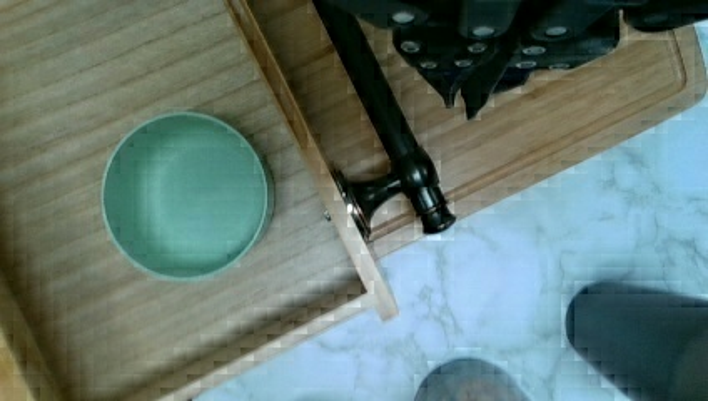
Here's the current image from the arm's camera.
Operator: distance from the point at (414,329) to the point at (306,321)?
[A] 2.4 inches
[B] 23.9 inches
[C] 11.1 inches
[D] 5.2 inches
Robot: [D] 5.2 inches
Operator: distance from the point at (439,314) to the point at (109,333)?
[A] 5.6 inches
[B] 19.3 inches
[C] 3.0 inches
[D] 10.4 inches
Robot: [D] 10.4 inches
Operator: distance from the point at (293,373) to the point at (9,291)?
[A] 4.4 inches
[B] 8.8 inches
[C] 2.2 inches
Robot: [B] 8.8 inches
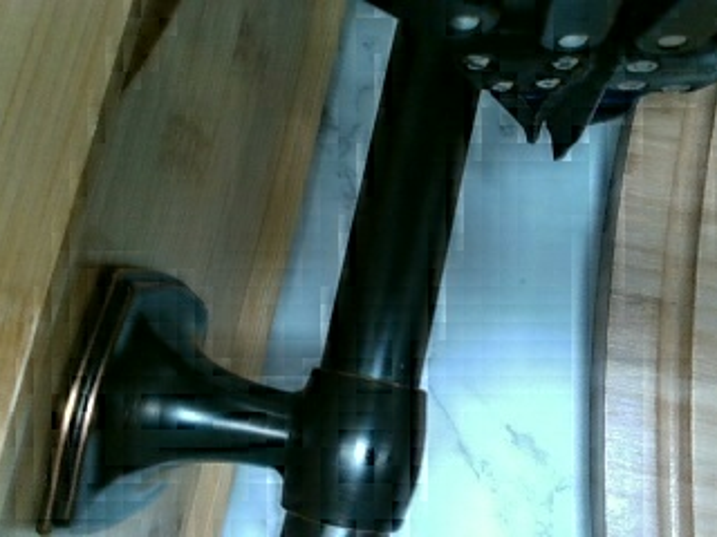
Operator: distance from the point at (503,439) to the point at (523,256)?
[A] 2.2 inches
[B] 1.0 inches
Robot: [A] 2.2 inches
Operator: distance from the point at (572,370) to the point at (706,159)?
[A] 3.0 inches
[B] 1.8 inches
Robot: [A] 3.0 inches
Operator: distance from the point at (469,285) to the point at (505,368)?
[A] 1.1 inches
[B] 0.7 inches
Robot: [A] 1.1 inches
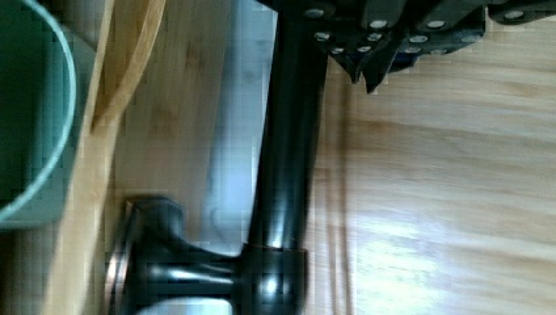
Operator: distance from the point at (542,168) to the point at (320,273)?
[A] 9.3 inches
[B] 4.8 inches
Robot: [B] 4.8 inches
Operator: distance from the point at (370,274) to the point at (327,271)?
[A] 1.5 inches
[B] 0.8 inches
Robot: [B] 0.8 inches
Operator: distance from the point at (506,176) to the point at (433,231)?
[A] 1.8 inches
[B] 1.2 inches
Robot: [A] 1.8 inches
